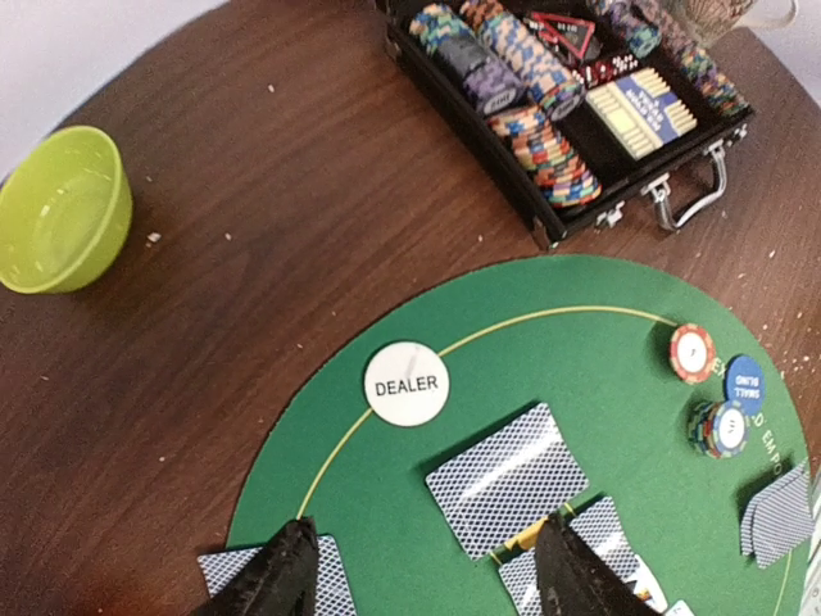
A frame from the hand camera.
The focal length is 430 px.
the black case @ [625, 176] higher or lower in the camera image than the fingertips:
higher
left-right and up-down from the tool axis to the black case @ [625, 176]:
13 centimetres to the right, 7 centimetres up
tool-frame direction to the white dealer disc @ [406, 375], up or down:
down
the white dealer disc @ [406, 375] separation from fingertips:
15 centimetres
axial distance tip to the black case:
22 centimetres
